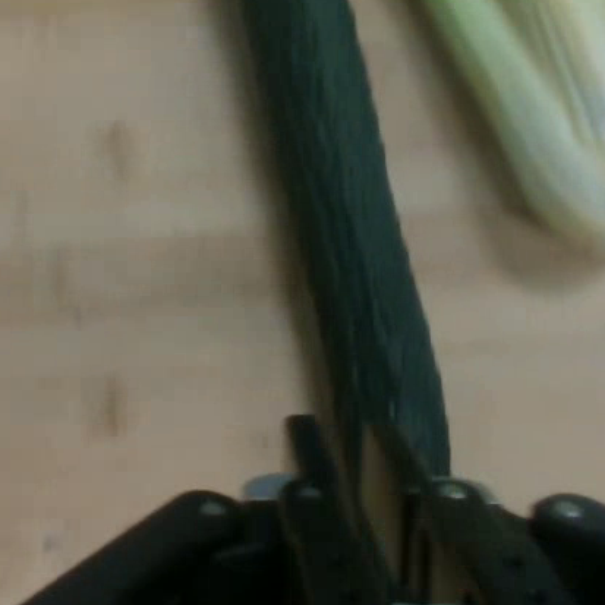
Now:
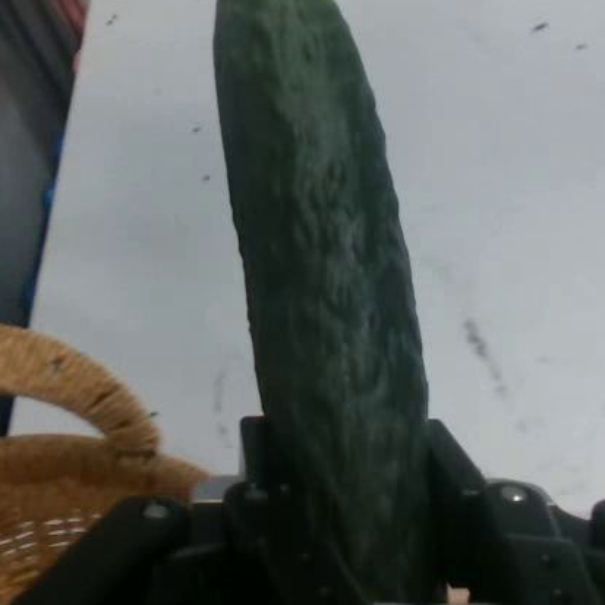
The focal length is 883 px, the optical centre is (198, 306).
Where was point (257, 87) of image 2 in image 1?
moved
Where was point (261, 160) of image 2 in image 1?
moved
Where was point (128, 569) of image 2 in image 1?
on the gripper
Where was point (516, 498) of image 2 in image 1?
on the gripper
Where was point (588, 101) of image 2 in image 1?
out of view
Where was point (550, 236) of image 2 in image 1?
out of view
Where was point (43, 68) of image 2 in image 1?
out of view
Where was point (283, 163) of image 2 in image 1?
moved
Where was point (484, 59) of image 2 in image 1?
out of view
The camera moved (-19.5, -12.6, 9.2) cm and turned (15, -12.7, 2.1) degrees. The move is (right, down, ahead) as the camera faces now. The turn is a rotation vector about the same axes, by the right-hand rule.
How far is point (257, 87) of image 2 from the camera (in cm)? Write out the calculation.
In image 1: it moved, so can't triangulate
Estimated depth ≈ 15.0 cm
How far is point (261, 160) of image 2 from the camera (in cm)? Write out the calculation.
In image 1: it moved, so can't triangulate
Estimated depth ≈ 15.0 cm
